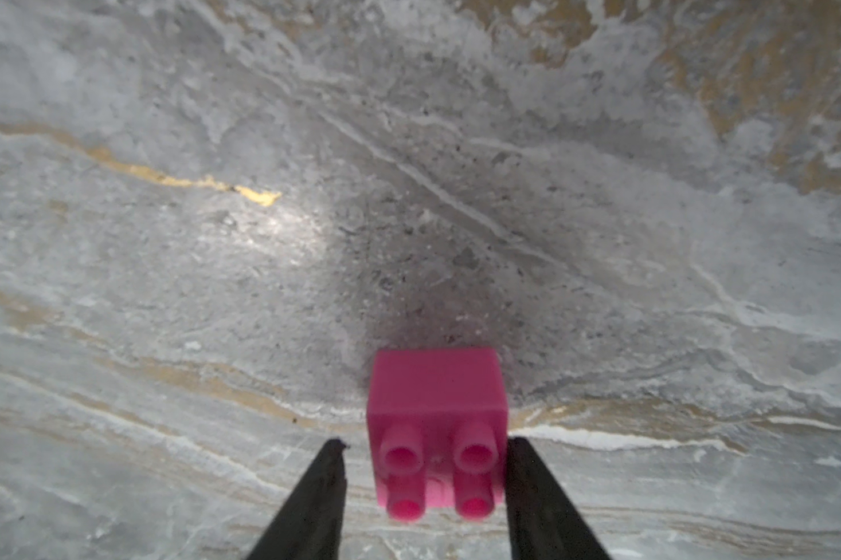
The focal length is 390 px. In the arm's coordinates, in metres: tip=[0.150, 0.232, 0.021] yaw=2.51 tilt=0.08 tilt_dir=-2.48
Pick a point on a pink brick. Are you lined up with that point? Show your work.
Pink brick: pixel (435, 389)
Where the gripper would land: (431, 462)
Offset right in the image ~ 0.001 m
Offset up in the image ~ 0.021 m
Image right, in the arm's axes = (cos(yaw), sin(yaw)) = (cos(2.51), sin(2.51)) = (-0.807, 0.590)
Image up, in the arm's axes = (-sin(yaw), cos(yaw)) = (-0.590, -0.807)
Move = offset right * image right + offset up * image up = 0.001 * (-0.807, 0.590) + 0.021 * (-0.590, -0.807) = (-0.013, -0.016) m
Target = tip + move = (0.150, 0.232) + (-0.013, -0.016) = (0.137, 0.216) m
Length of the move = sqrt((-0.013)**2 + (-0.016)**2) = 0.021 m
Lined up (within 0.02 m)? 0.021 >= 0.02, so no
